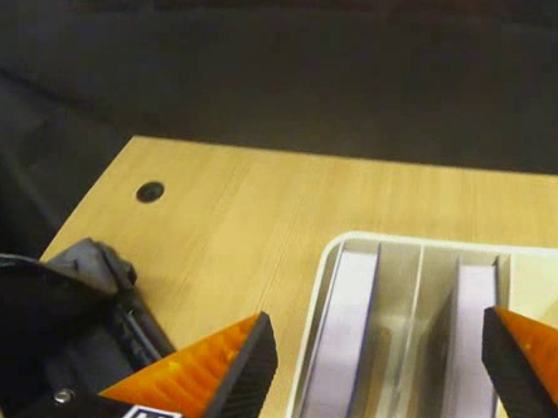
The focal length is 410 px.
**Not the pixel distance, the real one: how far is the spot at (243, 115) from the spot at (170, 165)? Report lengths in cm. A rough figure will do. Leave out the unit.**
20

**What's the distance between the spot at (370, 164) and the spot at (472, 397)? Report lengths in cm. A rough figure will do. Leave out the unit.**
51

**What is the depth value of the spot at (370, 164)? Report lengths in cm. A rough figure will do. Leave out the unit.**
65

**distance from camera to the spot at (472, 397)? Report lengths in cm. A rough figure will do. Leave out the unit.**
18

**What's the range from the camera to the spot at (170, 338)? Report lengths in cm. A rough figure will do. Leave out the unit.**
50

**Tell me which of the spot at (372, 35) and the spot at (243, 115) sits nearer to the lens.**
spot at (372, 35)

